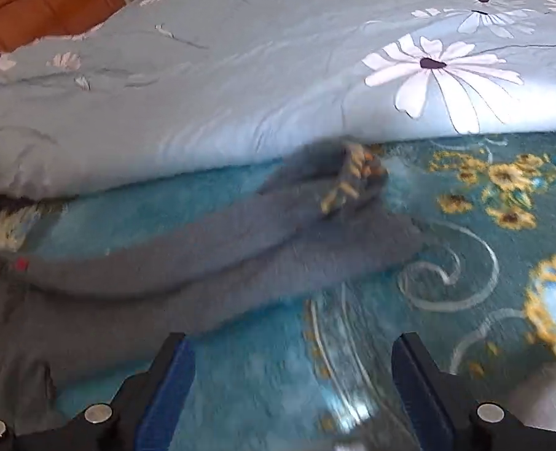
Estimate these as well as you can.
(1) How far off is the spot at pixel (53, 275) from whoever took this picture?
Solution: approximately 0.392 m
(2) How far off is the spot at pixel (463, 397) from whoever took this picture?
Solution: approximately 0.074 m
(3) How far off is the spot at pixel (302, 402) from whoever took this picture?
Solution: approximately 0.230 m
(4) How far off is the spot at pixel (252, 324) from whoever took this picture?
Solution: approximately 0.293 m
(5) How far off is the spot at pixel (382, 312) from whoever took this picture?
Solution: approximately 0.261 m
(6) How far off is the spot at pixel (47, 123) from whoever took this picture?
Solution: approximately 0.690 m
